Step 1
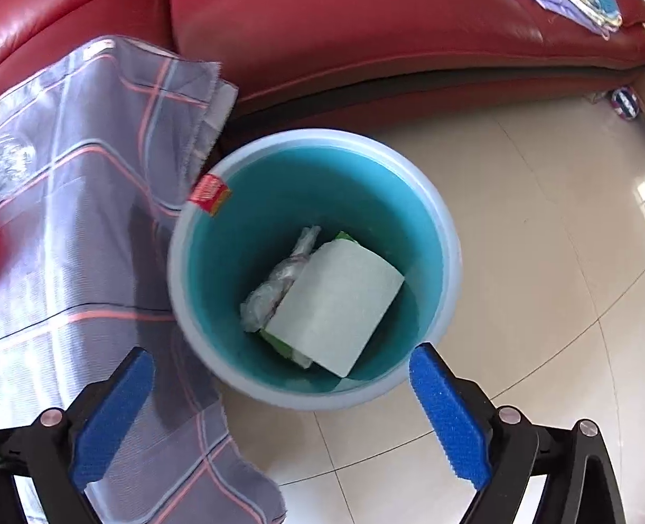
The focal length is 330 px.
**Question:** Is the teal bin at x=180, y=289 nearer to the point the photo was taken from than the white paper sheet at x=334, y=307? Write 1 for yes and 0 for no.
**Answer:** 1

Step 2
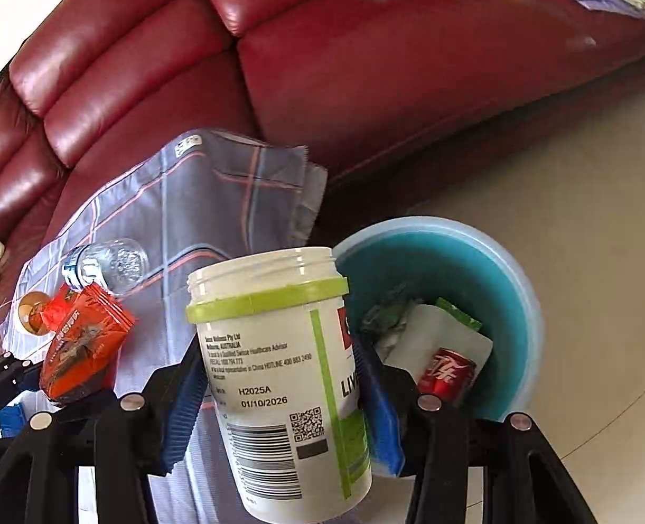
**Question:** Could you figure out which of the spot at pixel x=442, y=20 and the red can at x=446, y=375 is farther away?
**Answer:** spot at pixel x=442, y=20

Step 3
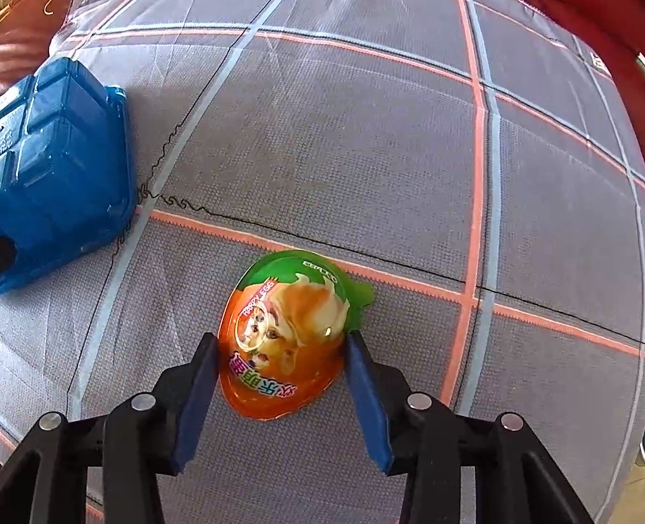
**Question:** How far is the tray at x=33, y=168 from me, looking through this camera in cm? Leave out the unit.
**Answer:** 8.7

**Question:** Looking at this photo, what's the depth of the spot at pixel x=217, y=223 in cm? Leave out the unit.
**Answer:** 14.4

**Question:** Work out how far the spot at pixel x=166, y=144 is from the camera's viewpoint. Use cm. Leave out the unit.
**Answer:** 15.5

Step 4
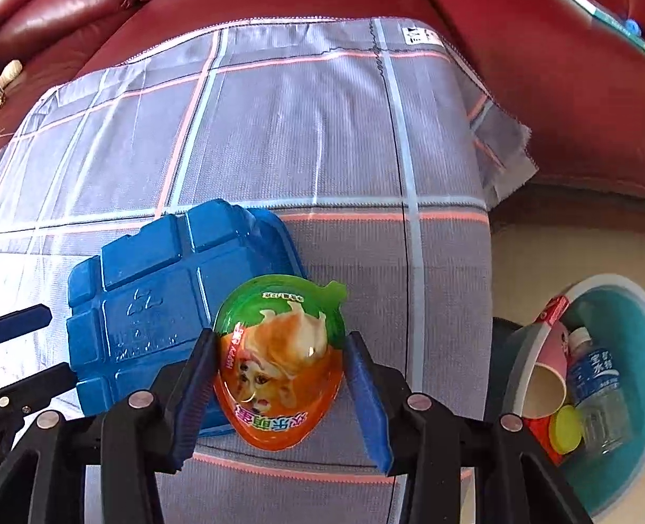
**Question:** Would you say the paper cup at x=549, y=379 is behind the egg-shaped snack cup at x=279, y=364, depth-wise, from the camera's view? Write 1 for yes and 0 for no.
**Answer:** 1

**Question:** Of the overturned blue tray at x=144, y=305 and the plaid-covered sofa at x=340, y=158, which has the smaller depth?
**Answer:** overturned blue tray

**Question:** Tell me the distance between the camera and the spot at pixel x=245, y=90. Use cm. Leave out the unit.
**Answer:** 24.6

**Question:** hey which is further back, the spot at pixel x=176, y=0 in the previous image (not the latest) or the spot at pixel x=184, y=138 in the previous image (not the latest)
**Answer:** spot at pixel x=176, y=0 in the previous image (not the latest)

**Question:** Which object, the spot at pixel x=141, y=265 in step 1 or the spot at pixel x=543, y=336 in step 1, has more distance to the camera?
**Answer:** spot at pixel x=543, y=336 in step 1

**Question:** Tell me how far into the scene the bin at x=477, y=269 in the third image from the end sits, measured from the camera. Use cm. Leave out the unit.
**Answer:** 30.1

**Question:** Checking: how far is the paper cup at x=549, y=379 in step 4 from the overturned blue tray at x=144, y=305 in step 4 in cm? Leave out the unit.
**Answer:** 32.0

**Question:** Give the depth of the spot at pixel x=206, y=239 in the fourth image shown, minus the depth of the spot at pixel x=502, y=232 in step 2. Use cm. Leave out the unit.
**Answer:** -53.4

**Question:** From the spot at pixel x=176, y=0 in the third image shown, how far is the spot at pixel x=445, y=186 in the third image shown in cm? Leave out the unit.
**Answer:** 28.5

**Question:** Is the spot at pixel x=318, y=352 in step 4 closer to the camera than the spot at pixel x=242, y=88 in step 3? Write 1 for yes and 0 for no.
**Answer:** 1

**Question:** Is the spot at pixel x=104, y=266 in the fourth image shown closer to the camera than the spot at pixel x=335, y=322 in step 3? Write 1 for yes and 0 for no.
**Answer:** 0

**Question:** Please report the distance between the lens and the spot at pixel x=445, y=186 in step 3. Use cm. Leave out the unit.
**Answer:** 15.8

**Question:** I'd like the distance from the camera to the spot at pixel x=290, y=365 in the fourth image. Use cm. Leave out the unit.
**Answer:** 10.3

